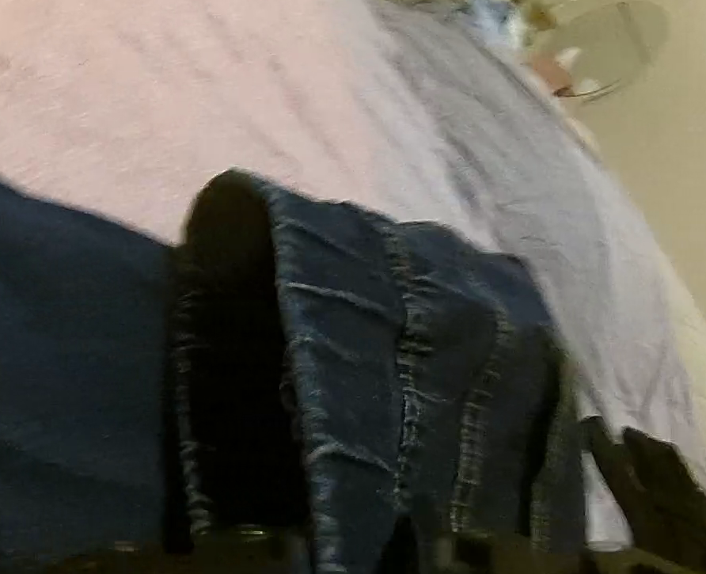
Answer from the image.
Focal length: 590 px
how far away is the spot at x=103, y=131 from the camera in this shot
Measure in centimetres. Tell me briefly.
Approximately 26.5 centimetres.
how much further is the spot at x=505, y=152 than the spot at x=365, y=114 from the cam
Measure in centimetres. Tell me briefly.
Roughly 33.6 centimetres farther from the camera.
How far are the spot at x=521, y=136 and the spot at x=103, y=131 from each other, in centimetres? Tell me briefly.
approx 92.3 centimetres
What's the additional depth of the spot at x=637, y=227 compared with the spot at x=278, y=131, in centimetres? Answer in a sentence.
It's 71.1 centimetres farther away.
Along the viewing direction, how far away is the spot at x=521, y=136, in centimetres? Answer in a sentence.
I'd estimate 105.3 centimetres.
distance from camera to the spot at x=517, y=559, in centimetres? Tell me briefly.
8.5 centimetres from the camera.
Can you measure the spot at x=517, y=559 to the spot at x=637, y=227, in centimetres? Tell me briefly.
Close to 122.6 centimetres.
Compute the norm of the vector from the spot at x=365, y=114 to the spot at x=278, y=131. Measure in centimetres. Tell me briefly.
23.7 centimetres or so.
